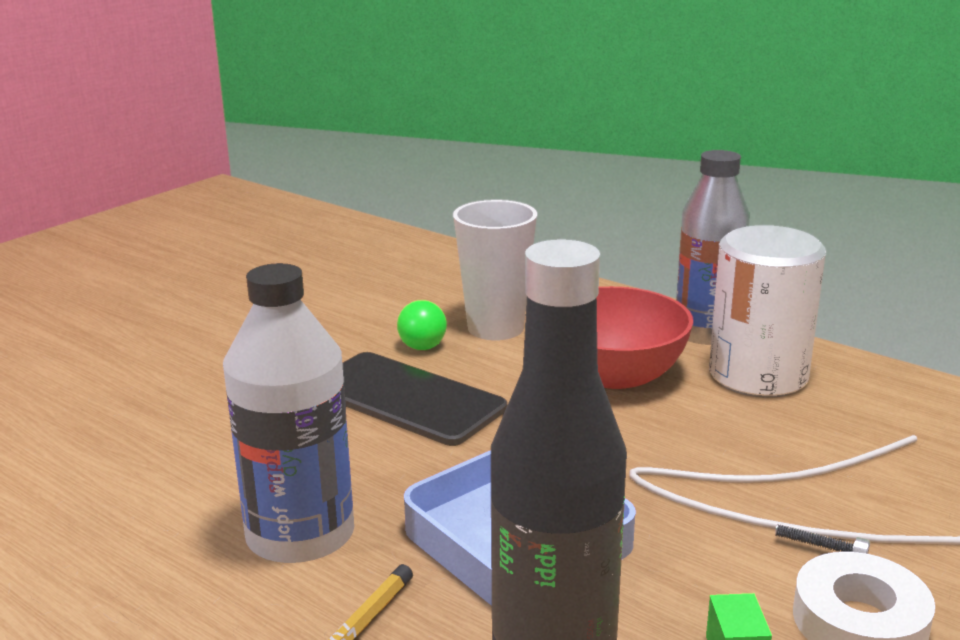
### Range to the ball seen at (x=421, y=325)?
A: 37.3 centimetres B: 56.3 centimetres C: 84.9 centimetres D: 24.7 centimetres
C: 84.9 centimetres

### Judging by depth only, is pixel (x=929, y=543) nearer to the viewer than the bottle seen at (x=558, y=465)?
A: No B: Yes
A: No

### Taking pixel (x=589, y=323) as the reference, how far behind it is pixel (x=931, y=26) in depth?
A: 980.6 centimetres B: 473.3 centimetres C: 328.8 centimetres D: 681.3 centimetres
C: 328.8 centimetres

